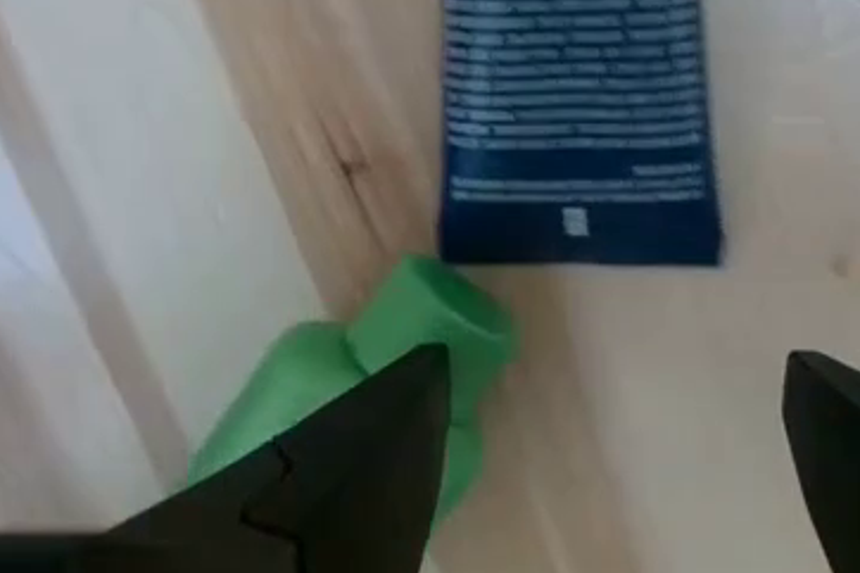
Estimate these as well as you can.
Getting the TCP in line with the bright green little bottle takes 0.049 m to the left and 0.004 m down.
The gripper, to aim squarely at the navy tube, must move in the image up.
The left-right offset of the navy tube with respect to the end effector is 0.006 m to the left.
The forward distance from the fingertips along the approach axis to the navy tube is 0.012 m.
